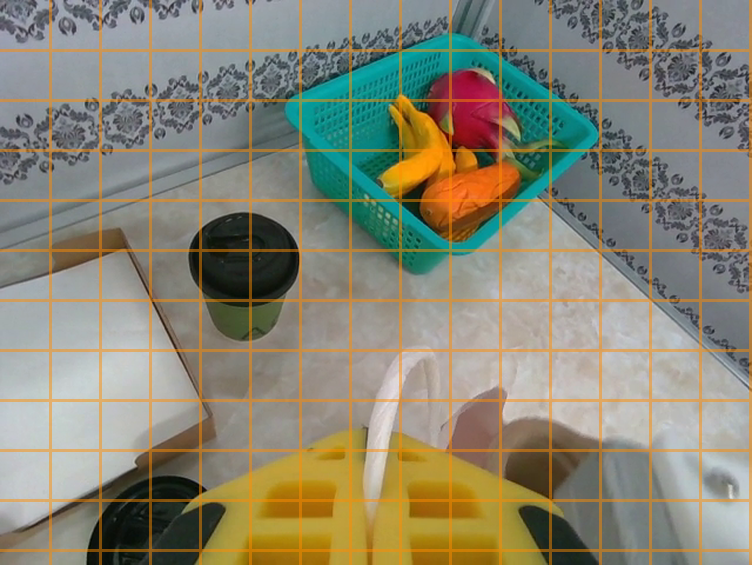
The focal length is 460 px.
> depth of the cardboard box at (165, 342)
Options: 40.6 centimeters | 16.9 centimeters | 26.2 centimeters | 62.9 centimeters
40.6 centimeters
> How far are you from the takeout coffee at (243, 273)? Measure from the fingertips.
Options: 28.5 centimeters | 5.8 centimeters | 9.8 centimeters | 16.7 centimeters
28.5 centimeters
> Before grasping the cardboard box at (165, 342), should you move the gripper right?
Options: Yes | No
No
